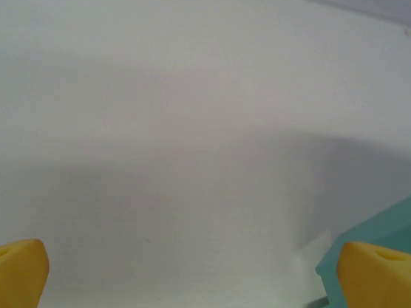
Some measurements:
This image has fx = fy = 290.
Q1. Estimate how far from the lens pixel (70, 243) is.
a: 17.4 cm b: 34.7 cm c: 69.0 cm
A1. a

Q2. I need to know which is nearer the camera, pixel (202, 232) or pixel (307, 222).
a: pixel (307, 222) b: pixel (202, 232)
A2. b

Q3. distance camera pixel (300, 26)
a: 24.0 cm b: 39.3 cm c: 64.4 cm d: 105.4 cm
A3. b

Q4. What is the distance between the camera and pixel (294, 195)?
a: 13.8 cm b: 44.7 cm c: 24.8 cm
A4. c

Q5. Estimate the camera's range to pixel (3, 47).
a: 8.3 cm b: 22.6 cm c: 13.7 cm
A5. b

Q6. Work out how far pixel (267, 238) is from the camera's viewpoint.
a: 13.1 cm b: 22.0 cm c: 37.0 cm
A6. b

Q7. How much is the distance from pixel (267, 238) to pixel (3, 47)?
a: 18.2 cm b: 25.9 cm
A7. b

